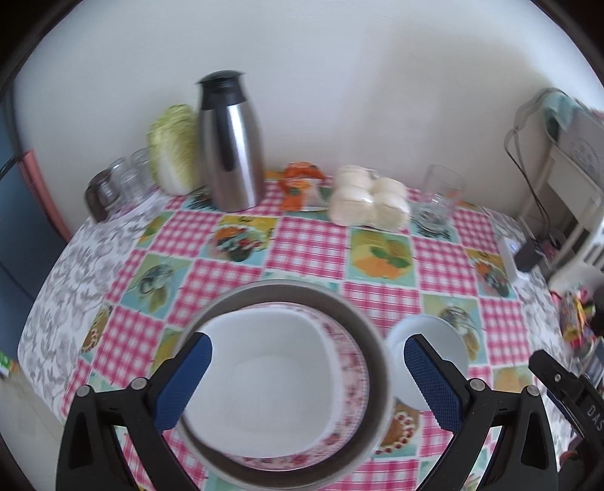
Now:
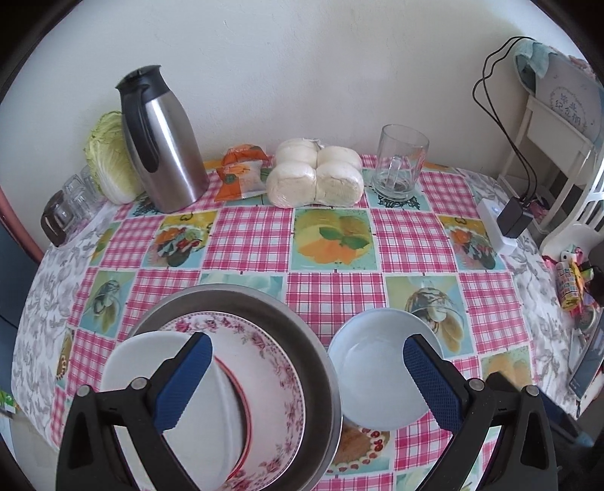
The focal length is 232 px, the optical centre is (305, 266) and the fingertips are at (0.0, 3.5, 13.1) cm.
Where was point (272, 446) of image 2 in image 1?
[331, 423]
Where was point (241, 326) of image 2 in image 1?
[313, 317]
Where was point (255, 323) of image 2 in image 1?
[327, 316]
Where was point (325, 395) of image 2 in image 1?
[383, 378]
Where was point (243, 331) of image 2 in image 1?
[314, 321]
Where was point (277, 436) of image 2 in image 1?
[336, 413]
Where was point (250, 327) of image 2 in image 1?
[322, 318]
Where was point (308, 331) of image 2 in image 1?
[371, 327]
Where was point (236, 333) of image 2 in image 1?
[307, 322]
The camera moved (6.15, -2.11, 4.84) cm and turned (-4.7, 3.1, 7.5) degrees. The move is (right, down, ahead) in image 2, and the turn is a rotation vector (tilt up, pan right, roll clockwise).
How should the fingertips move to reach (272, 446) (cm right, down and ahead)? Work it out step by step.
Same point in image 1: (331, 423)
Lens distortion: too large to triangulate
Estimated depth ~ 15.4 cm
Right of the camera ~ -2.9 cm
Down from the camera ~ 15.6 cm
Offset = (right, down, depth) - fingertips = (-2.9, 15.6, 15.4) - (0.0, 3.5, 13.1) = (-2.9, 12.1, 2.3) cm
Between the fingers? no
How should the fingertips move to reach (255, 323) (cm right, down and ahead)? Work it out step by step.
Same point in image 1: (327, 316)
Lens distortion: small
Without the rotation = (327, 316) rotated by (4.7, -3.1, -7.5) degrees = (319, 294)
Shift in x = 319 - 255 = 64 px
Pixels from centre = 319 - 305 = 14 px
Depth = (focal length * move right - pixels from centre * move ahead) / shift = (232 * 6.15 - 14 * 4.84) / 64 = (1426.8 - 67.76) / 64 = 1359.04 / 64 = 21.2 cm
Right of the camera ~ -4.8 cm
Down from the camera ~ 5.5 cm
Offset = (right, down, depth) - fingertips = (-4.8, 5.5, 21.2) - (0.0, 3.5, 13.1) = (-4.8, 2.0, 8.1) cm
Between the fingers? no
